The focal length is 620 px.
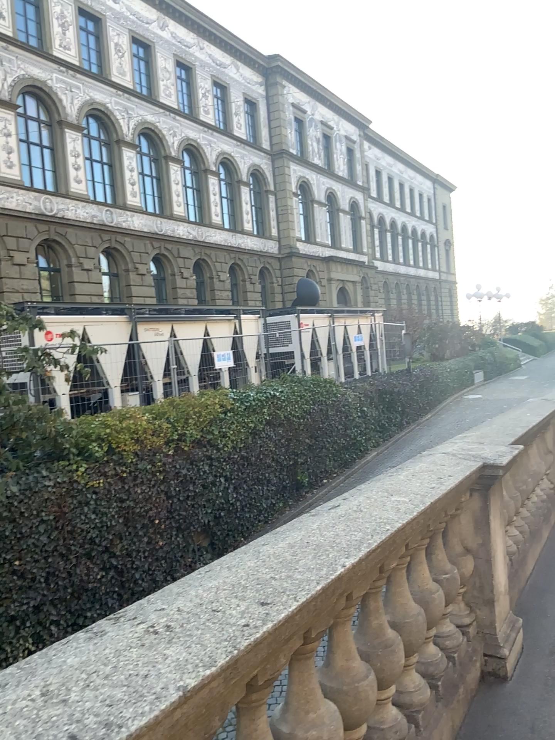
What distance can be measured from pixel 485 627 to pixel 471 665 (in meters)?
0.36

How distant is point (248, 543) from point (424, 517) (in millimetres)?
1110

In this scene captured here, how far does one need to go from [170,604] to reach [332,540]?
55cm

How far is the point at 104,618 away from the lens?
3.79ft

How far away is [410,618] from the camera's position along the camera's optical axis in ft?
7.43

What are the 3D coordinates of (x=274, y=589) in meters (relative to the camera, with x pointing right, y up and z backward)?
(0.00, -0.49, -1.34)

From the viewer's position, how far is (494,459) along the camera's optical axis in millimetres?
2898

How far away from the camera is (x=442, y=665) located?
97.5 inches

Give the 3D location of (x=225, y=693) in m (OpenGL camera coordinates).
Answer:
(-0.10, -0.63, -1.16)

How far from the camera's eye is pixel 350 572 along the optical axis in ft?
5.06

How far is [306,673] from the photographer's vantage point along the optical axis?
1612mm

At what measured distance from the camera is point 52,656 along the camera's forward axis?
102cm

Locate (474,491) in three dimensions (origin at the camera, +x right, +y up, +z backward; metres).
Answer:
(0.93, -0.61, -2.91)

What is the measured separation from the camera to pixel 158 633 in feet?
3.64

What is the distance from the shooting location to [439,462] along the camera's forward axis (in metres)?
2.71
